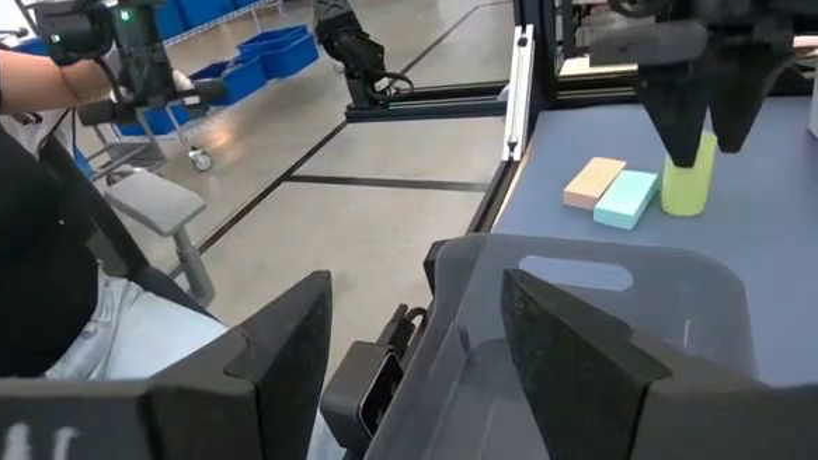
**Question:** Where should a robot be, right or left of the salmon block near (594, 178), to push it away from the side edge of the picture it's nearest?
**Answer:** Right.

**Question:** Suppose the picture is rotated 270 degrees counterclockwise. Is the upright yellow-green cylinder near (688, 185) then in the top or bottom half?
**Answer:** Bottom.

